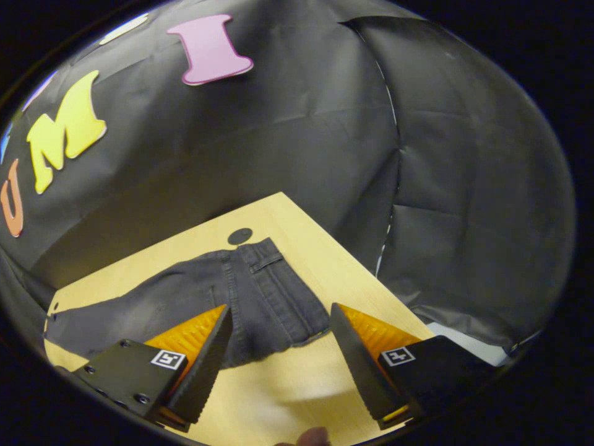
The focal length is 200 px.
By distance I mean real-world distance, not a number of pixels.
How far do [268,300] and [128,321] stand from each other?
0.819ft

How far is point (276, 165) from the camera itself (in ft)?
1.63

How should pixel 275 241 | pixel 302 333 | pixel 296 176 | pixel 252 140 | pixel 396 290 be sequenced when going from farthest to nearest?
pixel 396 290 → pixel 296 176 → pixel 252 140 → pixel 275 241 → pixel 302 333

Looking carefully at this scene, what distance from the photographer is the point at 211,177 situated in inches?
17.35

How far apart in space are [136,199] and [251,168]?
30.9 centimetres

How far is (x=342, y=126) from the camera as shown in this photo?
47.0cm

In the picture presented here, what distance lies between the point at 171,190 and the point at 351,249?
0.62 metres

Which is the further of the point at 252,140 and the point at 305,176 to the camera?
the point at 305,176

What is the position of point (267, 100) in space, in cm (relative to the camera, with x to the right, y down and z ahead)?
(-6.3, -33.9, 39.4)

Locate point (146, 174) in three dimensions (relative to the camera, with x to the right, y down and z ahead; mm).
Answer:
(-343, -132, 349)

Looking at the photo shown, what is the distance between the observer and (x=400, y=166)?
0.56 metres

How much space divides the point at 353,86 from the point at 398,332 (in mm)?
611

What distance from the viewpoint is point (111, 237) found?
368 millimetres

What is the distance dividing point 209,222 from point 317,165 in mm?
330

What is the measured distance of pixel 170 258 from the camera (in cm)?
35.4

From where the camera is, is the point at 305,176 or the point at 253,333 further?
the point at 305,176

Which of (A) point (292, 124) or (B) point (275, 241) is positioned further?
(A) point (292, 124)

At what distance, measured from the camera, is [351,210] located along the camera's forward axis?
0.58 m

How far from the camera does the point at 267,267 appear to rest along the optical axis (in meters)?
0.26

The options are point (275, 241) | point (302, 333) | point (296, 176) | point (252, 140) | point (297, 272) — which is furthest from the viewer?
point (296, 176)

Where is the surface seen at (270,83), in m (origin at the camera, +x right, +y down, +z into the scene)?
(-0.053, -0.389, 0.371)

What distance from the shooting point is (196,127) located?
357 millimetres

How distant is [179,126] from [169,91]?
0.11 meters
